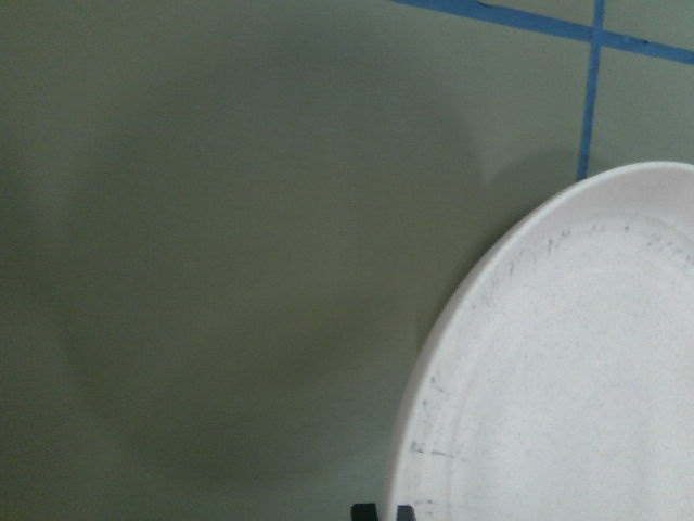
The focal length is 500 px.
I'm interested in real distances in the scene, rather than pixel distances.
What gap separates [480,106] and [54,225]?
229 millimetres

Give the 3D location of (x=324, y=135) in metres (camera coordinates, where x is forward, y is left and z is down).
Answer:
(0.253, 0.011, -0.064)

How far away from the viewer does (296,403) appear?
270 millimetres

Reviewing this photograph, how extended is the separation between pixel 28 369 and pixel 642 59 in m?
0.413

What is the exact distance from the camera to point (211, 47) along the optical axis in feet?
0.728

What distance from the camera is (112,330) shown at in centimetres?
22.2

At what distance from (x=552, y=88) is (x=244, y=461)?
0.937ft

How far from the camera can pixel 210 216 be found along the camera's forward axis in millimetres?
234

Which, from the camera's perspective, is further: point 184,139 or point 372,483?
point 372,483

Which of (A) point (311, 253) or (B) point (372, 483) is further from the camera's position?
(B) point (372, 483)

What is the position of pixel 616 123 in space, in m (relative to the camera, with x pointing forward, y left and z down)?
(0.349, -0.186, -0.097)

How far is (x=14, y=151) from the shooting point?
19.5cm

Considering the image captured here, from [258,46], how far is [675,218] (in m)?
0.240

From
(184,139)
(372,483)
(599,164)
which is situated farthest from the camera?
(599,164)

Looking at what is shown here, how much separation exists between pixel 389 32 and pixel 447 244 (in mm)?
121

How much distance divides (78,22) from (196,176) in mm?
74

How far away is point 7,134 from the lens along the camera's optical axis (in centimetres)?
19.3

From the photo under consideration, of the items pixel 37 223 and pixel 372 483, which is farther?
pixel 372 483

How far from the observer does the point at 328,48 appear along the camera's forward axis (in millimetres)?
246

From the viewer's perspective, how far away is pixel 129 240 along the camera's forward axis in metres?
0.219

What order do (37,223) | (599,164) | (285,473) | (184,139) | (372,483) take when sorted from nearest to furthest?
1. (37,223)
2. (184,139)
3. (285,473)
4. (372,483)
5. (599,164)

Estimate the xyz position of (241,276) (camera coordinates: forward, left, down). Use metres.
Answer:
(0.245, 0.052, 0.006)

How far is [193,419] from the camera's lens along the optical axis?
246 mm
